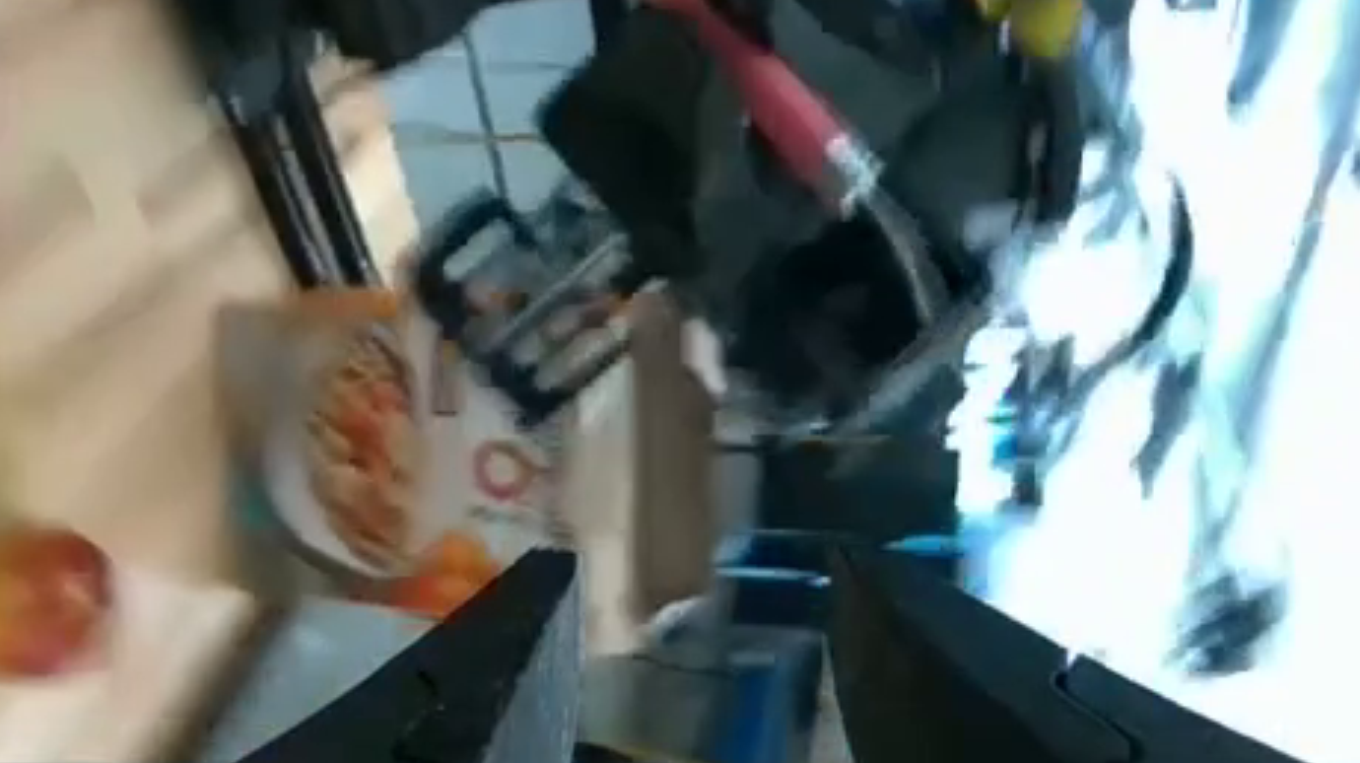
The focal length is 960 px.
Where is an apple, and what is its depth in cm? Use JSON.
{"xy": [19, 604], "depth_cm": 41.4}
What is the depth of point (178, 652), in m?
0.625
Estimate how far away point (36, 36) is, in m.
0.484
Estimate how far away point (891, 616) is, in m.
0.087
